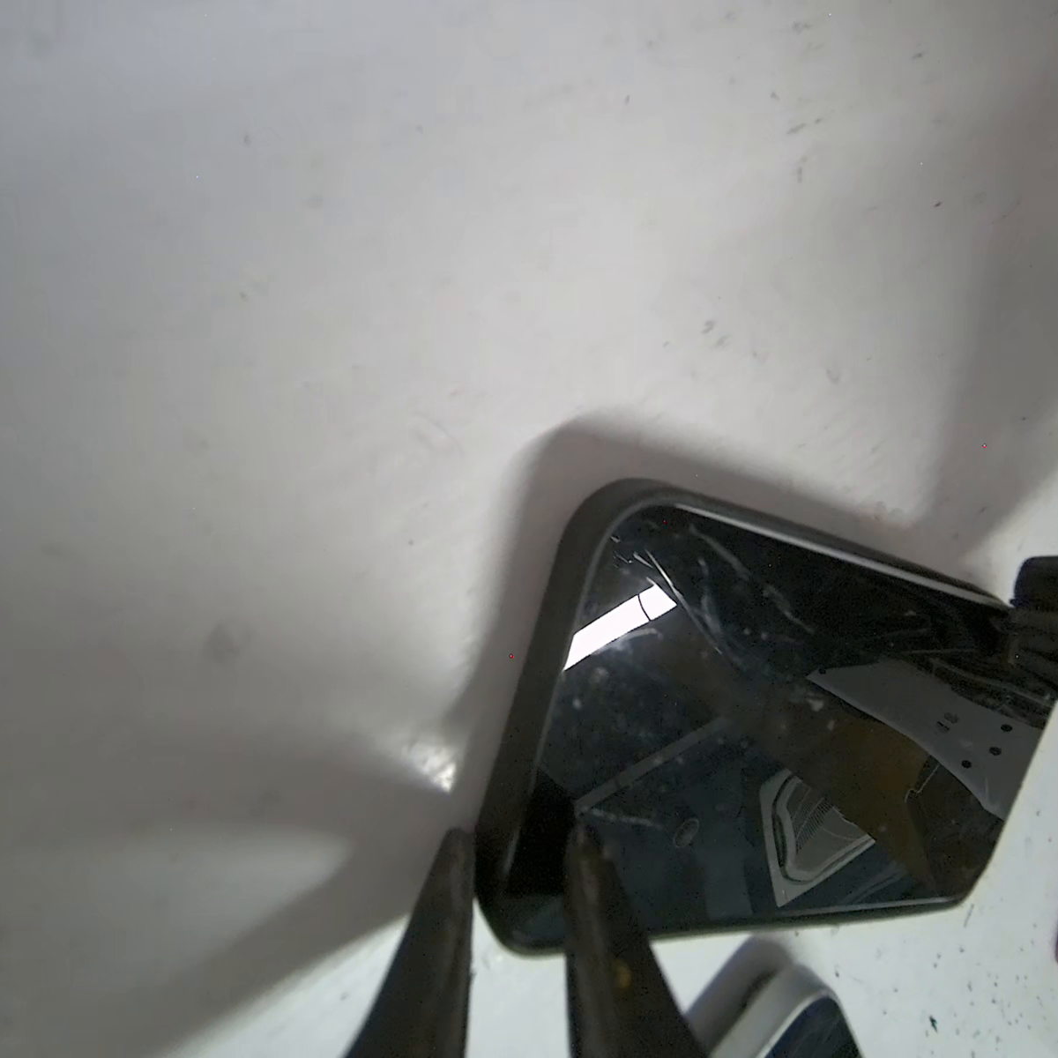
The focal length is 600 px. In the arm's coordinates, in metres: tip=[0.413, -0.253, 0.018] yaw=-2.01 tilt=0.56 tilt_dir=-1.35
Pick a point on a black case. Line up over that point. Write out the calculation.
Black case: at (526, 724)
Going straight down, the gripper lands at: (512, 859)
Error right in the picture ≈ 0.002 m
Error up in the picture ≈ 0.021 m
Picture right, in the arm's axes = (cos(yaw), sin(yaw)) = (cos(-2.01), sin(-2.01)) = (-0.425, -0.905)
Picture up, in the arm's axes = (-sin(yaw), cos(yaw)) = (0.905, -0.425)
Move = error right × picture right + error up × picture up = 0.002 × (-0.425, -0.905) + 0.021 × (0.905, -0.425) = (0.018, -0.011) m
New position = tip + move = (0.413, -0.253) + (0.018, -0.011) = (0.431, -0.264) m
Distance to move = √(0.018² + (-0.011)²) = 0.021 m
Lined up already (within 0.02 m)? 0.021 ≥ 0.02, so no
